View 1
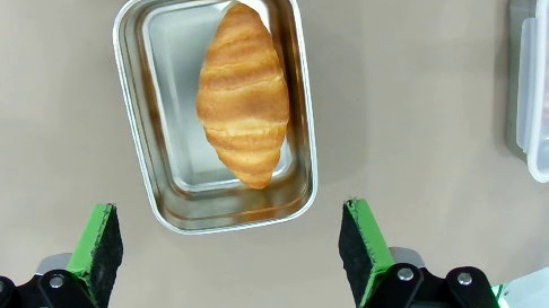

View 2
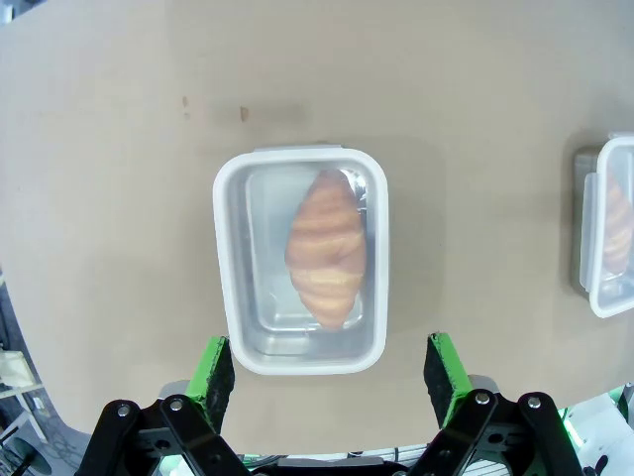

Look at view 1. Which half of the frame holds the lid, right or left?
right
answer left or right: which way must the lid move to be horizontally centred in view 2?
left
